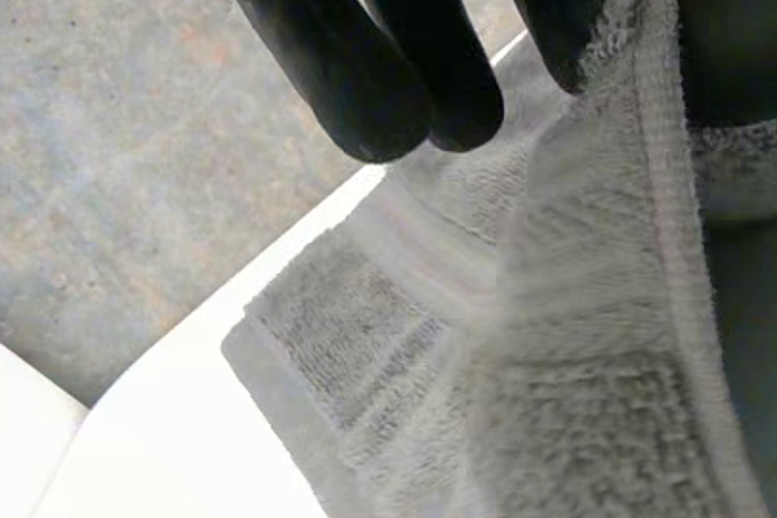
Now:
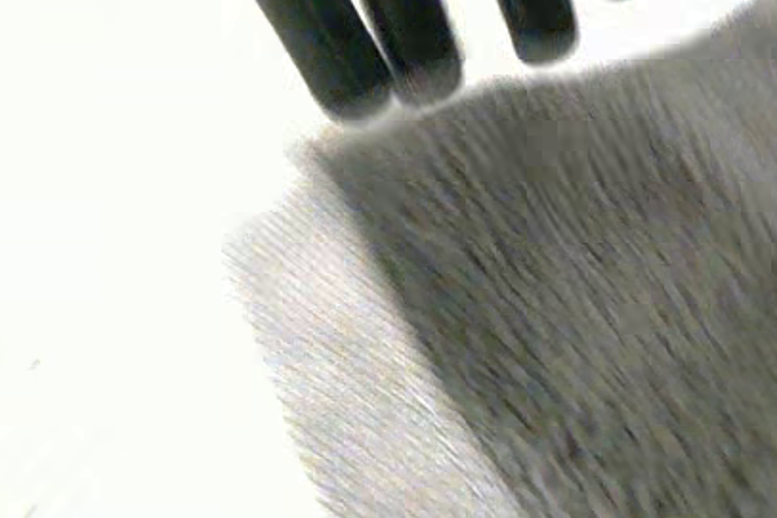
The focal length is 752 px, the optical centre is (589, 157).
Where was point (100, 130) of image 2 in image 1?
[216, 93]
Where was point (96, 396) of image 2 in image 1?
[192, 279]
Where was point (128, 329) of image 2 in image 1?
[219, 235]
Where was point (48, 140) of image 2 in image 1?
[182, 96]
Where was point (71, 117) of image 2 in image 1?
[198, 82]
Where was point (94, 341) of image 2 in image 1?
[195, 239]
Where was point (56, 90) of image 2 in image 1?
[191, 63]
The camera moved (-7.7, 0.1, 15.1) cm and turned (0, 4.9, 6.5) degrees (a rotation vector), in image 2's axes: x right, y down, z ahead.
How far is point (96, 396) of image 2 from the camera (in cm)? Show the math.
Match in image 1: (192, 279)
Lens distortion: small
Without the rotation = (192, 279) rotated by (0, -4.9, -6.5) degrees = (123, 335)
Parallax in y = 335 − 396 = -61 px
Pixels from centre = 335 − 157 = 178 px
Depth = (focal length × move down − pixels from centre × move ahead) / parallax = (752 × 0.1 − 178 × 15.1) / (-61) = (75.2 − 2687.8) / (-61) = -2612.6 / (-61) = 42.8 cm
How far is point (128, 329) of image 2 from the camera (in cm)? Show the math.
Match in image 1: (219, 235)
Lens distortion: small
Without the rotation = (219, 235) rotated by (0, -4.9, -6.5) degrees = (148, 286)
Parallax in y = 286 − 329 = -43 px
Pixels from centre = 286 − 157 = 129 px
Depth = (focal length × move down − pixels from centre × move ahead) / parallax = (752 × 0.1 − 129 × 15.1) / (-43) = (75.2 − 1947.9) / (-43) = -1872.7 / (-43) = 43.6 cm
